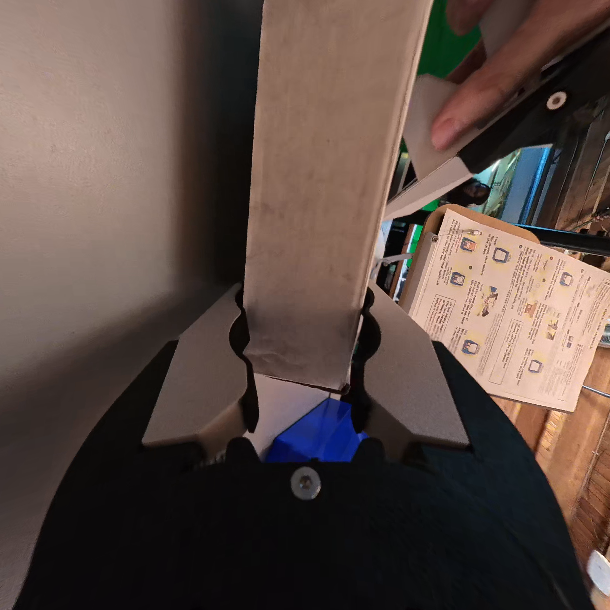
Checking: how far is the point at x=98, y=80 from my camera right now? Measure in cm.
7.1
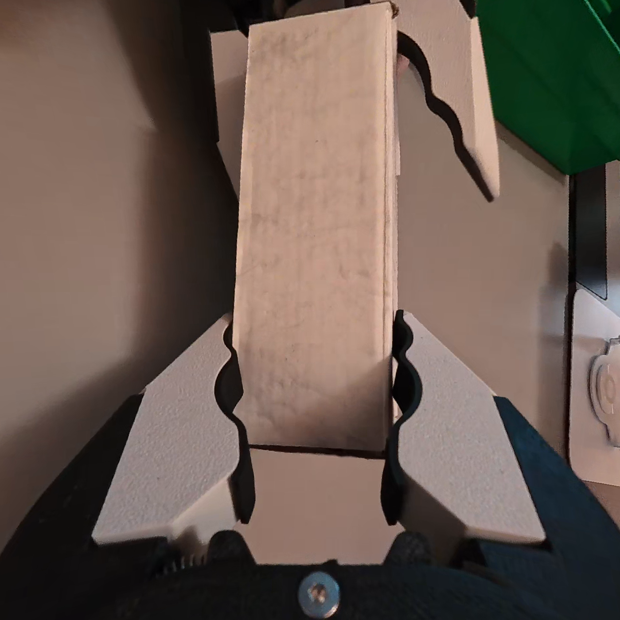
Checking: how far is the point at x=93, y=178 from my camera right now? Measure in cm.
17.5
